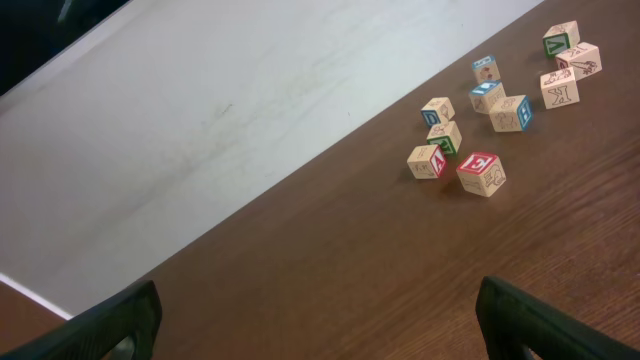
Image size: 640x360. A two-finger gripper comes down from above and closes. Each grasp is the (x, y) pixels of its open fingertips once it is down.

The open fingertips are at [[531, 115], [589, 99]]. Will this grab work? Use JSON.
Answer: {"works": false, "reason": "blocked"}

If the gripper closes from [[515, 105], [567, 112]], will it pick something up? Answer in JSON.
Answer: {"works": false, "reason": "slips"}

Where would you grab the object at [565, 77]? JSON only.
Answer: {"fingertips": [[534, 102], [590, 88]]}

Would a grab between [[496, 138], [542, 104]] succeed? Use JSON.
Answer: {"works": false, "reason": "blocked"}

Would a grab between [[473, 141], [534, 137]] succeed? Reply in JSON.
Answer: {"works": false, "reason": "misses"}

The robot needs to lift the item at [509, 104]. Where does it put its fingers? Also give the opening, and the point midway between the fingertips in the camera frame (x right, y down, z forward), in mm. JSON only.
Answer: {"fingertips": [[486, 118], [543, 124]], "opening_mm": 73, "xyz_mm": [226, -70, 379]}

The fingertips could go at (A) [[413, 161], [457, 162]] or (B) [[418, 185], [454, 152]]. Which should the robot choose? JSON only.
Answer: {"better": "A", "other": "blocked"}

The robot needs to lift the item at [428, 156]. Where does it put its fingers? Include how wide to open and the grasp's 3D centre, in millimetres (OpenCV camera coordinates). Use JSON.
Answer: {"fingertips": [[402, 178], [455, 167]], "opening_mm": 66, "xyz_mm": [129, -9, 393]}

